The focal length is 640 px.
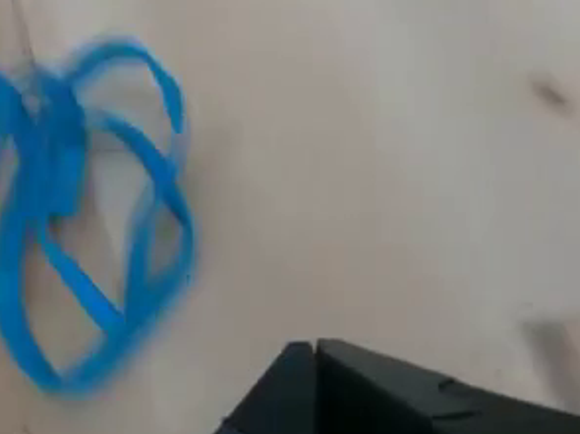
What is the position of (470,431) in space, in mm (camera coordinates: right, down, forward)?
(18, 22, 65)

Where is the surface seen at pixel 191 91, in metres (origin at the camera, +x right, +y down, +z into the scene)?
(-0.027, -0.034, 0.175)

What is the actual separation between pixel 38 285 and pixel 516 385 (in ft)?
0.381

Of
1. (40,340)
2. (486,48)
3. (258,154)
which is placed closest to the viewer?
(40,340)

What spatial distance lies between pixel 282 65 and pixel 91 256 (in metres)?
0.075

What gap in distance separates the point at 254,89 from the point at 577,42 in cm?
9.7

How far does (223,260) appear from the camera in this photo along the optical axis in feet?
0.514

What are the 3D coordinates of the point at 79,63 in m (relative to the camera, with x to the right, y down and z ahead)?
(-0.058, -0.042, 0.175)

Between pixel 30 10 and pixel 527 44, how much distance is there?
0.472 feet

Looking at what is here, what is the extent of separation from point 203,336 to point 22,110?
0.077 m

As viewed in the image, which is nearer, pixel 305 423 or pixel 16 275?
pixel 305 423

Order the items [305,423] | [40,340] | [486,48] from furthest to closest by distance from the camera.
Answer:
1. [486,48]
2. [40,340]
3. [305,423]

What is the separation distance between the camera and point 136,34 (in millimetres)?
181

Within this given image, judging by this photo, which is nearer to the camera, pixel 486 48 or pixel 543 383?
pixel 543 383

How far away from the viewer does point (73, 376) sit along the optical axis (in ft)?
0.466

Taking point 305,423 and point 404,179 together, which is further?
point 404,179

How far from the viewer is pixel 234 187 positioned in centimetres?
16.5

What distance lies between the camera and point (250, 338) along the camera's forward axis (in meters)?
0.149

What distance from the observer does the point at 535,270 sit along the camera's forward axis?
16.4 cm

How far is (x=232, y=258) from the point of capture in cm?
15.7

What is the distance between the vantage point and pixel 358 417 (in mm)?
75

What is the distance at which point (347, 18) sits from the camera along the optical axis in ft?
0.623

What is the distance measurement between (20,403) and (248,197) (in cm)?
7.4
